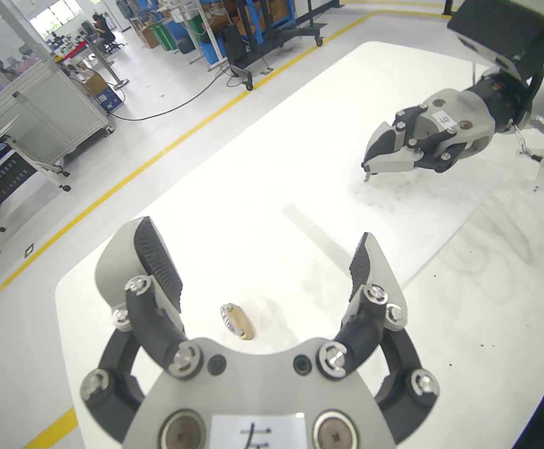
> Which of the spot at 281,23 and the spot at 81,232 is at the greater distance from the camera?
the spot at 281,23
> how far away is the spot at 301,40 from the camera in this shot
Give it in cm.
Roughly 227 cm.
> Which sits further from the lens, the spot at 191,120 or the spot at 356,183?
the spot at 191,120
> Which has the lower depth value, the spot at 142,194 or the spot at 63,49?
Going with the spot at 142,194.
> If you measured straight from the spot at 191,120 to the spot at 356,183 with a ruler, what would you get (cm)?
Somewhere around 221 cm.
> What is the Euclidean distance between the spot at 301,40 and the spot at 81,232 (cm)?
Somewhere around 305 cm.
